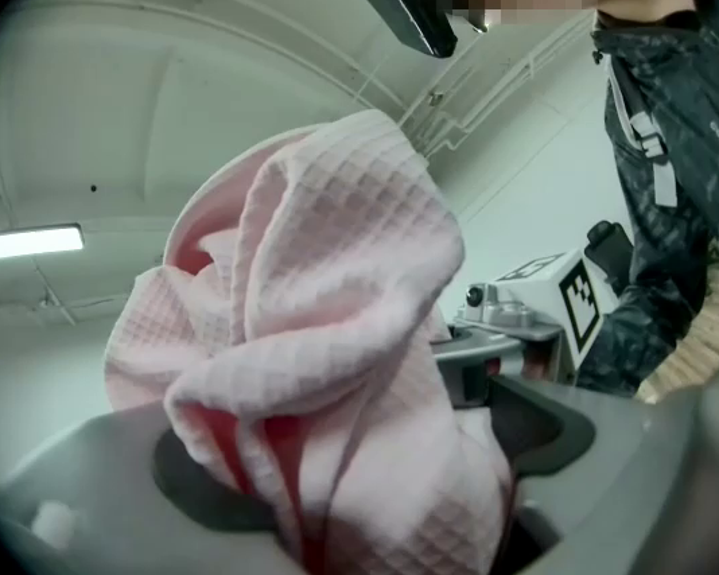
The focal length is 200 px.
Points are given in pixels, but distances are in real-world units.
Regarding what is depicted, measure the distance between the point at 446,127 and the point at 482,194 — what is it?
2.981 feet

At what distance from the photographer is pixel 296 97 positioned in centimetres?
136.3

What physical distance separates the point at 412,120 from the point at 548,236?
81.76 inches

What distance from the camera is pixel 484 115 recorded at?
1483 millimetres

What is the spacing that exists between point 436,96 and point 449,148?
1.134 meters

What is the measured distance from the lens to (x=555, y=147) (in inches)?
52.84

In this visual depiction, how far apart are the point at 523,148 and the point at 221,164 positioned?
3.216 m

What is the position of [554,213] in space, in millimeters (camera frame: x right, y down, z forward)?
(2091, -798, 1531)

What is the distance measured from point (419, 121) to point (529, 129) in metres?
1.354

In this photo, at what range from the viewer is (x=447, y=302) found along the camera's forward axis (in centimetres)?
252.9

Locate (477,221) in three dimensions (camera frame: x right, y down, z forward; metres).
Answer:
(1.423, -0.805, 2.140)

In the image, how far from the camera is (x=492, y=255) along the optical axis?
208.2 centimetres

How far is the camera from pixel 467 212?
7.211 ft

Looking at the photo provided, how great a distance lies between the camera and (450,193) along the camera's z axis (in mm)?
2310

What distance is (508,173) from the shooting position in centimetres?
178.9

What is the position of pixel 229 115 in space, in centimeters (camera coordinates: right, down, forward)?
(-111.3, -137.7, 121.7)

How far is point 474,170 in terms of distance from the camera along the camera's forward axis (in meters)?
2.047

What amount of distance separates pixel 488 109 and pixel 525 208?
3.865 ft
